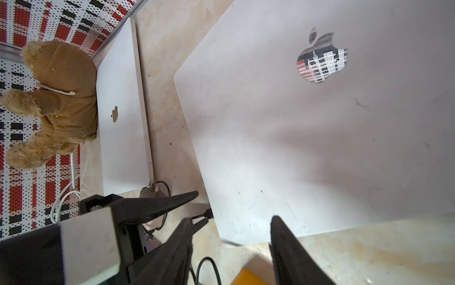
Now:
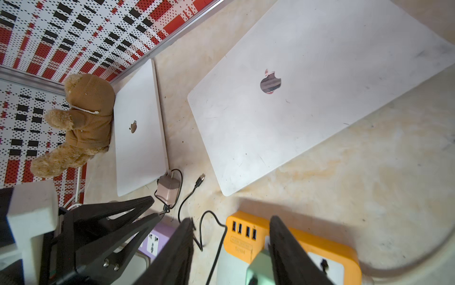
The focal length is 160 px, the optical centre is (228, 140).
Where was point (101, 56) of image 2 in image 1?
[74, 16]
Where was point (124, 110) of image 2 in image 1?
[105, 90]
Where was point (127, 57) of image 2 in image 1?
[108, 17]
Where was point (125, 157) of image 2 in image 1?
[109, 151]
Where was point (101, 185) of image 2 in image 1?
[92, 176]
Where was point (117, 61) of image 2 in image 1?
[97, 23]
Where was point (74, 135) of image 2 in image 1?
[49, 121]
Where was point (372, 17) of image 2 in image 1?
out of view
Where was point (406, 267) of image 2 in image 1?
out of view
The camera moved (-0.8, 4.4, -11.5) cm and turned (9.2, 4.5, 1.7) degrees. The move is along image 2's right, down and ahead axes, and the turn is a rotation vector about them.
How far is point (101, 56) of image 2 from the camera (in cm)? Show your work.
Same point in image 1: (74, 16)
Lens distortion: small, but non-square pixels can throw off triangulation
Depth ~ 52.2 cm
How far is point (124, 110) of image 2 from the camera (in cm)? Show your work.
Same point in image 1: (105, 90)
Lens distortion: small
With the camera's turn undone = (105, 90) rotated by (-9.2, -4.5, -1.7) degrees = (88, 119)
Disparity in x = 88 - 124 = -36 px
Pixels from centre = 88 - 228 = -140 px
Depth = (focal length * move right - pixels from centre * move ahead) / disparity = (160 * (-0.8) - (-140) * (-11.5)) / (-36) = (-128 - 1610) / (-36) = -1738 / (-36) = 48.3 cm
